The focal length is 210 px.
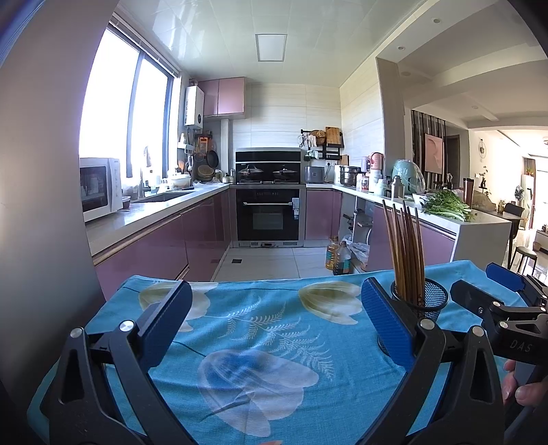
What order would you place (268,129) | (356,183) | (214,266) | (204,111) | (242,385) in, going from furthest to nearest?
1. (268,129)
2. (204,111)
3. (356,183)
4. (214,266)
5. (242,385)

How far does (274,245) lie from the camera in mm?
2552

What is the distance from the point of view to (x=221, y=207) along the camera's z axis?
219.9cm

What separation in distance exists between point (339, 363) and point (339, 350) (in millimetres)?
26

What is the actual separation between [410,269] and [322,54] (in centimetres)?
237.4

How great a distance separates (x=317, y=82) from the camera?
2496 millimetres

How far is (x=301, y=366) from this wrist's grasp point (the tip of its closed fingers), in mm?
183

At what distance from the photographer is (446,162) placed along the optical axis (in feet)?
9.44

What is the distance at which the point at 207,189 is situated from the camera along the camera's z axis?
5.651 ft

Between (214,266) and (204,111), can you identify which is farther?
(204,111)

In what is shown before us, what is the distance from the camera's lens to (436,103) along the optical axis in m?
2.35

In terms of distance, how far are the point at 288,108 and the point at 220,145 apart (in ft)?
3.61

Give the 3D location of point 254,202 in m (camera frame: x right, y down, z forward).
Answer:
(-0.246, -0.219, 2.419)

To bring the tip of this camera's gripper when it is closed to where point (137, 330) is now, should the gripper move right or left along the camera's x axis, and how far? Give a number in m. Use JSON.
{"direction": "left", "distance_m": 0.055}

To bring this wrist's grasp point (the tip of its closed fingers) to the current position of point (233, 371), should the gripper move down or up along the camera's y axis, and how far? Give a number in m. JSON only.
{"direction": "down", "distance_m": 0.154}

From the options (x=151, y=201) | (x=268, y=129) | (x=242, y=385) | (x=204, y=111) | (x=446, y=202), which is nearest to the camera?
(x=242, y=385)

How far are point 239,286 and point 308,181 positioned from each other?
2256 mm

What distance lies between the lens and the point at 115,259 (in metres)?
0.50

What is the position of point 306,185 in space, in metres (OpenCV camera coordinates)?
(0.342, -0.413, 2.378)

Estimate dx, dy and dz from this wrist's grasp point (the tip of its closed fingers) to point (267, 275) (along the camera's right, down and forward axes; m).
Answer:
(-0.084, 0.467, 1.778)

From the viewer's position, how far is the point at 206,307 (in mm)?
338

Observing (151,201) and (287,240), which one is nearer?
(151,201)

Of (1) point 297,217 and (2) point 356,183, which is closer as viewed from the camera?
(2) point 356,183

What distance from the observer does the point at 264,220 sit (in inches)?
97.61

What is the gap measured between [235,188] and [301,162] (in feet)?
3.14

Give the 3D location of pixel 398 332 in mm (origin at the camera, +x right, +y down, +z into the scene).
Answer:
(51, 47, 69)

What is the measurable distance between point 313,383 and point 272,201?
227.0 centimetres
